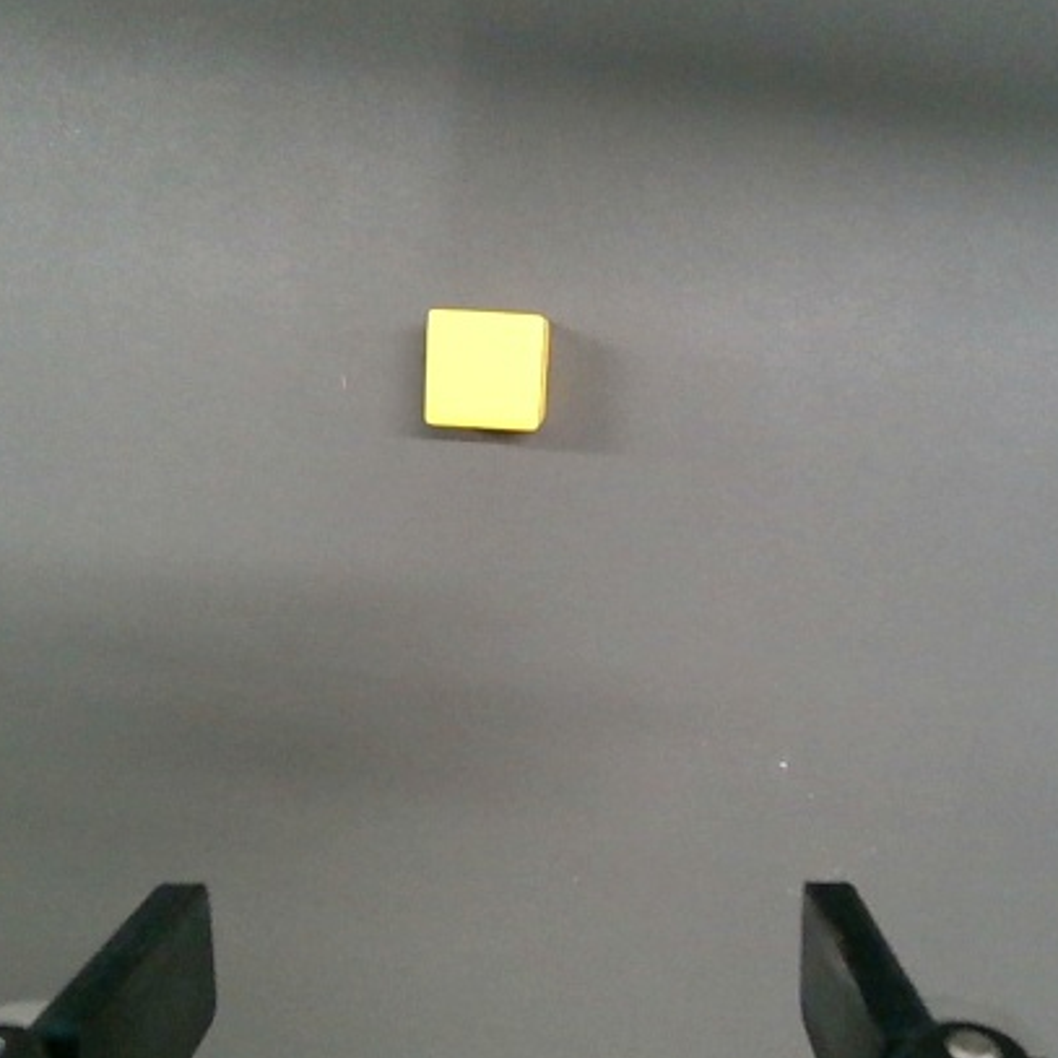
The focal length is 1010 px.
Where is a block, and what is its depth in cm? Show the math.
Position in the image: (484, 357)
Endpoints: (427, 367), (546, 374)
Size in pixels = sqrt((546 - 427)^2 + (374 - 367)^2) = 119 px
Actual size ≈ 5.2 cm
Distance = focal length * actual size / size in pixels = 1010 * 5.2 / 119 = 44.1 cm
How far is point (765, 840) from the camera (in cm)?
52.3
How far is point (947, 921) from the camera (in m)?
0.528
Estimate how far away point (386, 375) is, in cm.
48.6
